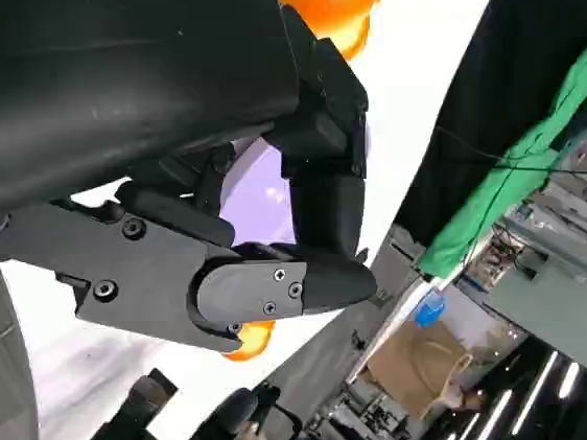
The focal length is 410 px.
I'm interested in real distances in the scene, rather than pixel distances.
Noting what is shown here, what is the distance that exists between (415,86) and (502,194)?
54.2 centimetres

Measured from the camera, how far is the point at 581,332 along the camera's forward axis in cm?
118.5

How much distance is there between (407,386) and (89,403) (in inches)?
46.14

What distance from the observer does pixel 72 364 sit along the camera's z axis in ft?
1.016

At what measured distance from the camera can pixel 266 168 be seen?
0.334m

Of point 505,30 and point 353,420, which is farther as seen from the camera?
point 353,420

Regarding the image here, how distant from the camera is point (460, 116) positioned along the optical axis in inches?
30.72

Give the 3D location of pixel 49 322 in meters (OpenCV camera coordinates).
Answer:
(-0.155, 0.065, 0.264)

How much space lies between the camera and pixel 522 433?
11.654ft

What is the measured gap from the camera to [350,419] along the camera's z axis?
3791 mm

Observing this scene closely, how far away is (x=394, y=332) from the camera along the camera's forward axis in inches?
55.88

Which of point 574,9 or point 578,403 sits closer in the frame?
point 574,9

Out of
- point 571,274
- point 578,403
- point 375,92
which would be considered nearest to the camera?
point 375,92

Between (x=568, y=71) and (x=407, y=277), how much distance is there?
64.6 centimetres

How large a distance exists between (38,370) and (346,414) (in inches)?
157.18

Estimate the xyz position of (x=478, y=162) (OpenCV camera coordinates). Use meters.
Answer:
(0.366, -0.114, 0.800)

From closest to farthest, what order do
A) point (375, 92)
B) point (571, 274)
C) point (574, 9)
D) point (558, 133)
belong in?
point (375, 92), point (574, 9), point (558, 133), point (571, 274)

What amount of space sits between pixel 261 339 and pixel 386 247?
0.695 meters

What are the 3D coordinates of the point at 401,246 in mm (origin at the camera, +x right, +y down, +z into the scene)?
(273, 66, 1036)

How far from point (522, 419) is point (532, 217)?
2910 millimetres

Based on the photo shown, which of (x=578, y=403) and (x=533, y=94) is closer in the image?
(x=533, y=94)

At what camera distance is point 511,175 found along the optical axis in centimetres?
80.9

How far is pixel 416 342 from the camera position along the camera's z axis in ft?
4.504
